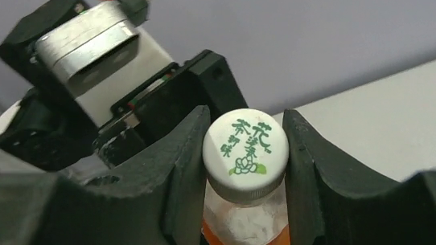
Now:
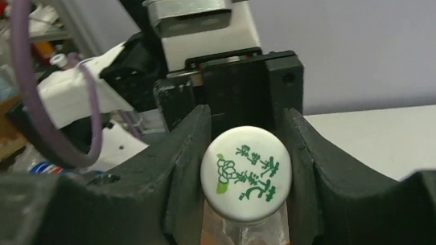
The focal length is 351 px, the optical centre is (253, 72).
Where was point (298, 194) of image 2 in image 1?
on the gripper
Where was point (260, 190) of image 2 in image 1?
moved
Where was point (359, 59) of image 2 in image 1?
[282, 60]
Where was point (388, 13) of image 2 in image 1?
[298, 11]
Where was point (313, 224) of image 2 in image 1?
on the gripper
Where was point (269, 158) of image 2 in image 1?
moved
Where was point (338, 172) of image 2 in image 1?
on the gripper
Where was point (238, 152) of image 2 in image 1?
moved
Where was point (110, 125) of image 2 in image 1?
hidden
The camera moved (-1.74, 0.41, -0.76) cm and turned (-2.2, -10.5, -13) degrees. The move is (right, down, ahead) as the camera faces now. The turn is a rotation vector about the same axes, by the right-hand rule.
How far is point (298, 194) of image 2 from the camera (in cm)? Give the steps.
Match in image 1: it moves with the camera, so can't triangulate
Depth ~ 9.9 cm
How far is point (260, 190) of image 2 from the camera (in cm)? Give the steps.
Match in image 1: it moved, so can't triangulate
Depth ~ 10.7 cm
